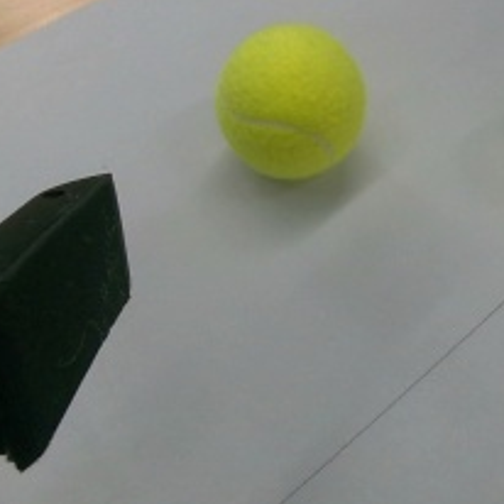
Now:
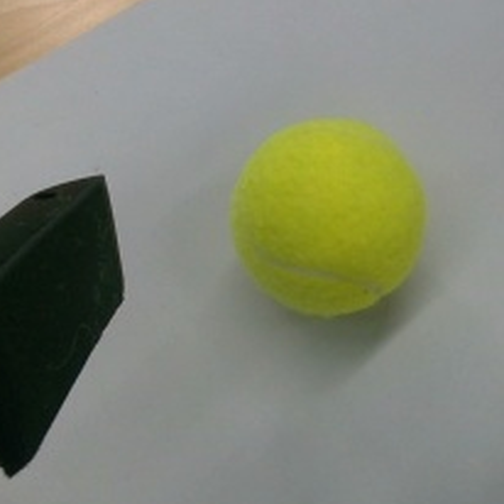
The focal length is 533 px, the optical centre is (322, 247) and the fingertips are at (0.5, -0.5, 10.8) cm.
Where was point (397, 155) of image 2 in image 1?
[341, 46]
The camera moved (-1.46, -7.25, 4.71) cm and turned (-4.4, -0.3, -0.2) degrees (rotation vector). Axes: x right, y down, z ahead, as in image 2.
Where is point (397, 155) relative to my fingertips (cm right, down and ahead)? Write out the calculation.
In image 1: (341, 46)
Lens distortion: small
With the camera's turn undone = (341, 46) rotated by (4.4, 0.3, 0.2) degrees = (345, -2)
Disparity in y = -2 - 155 = -157 px
Pixels from centre = -2 - 247 = -249 px
Depth = (focal length * move down - pixels from centre * move ahead) / disparity = (533 * (-7.25) - (-249) * 4.71) / (-157) = (-3864.25 - (-1172.79)) / (-157) = -2691.46 / (-157) = 17.1 cm
Right of the camera = (x - centre x) * depth / focal length = (397 - 322) * 17.1 / 533 = 2.4 cm
Down from the camera = (y - centre y) * depth / focal length = (155 - 247) * 17.1 / 533 = -3.0 cm
Offset = (right, down, depth) - fingertips = (2.4, -3.0, 17.1) - (0.5, -0.5, 10.8) = (1.9, -2.5, 6.3) cm
Between the fingers? no
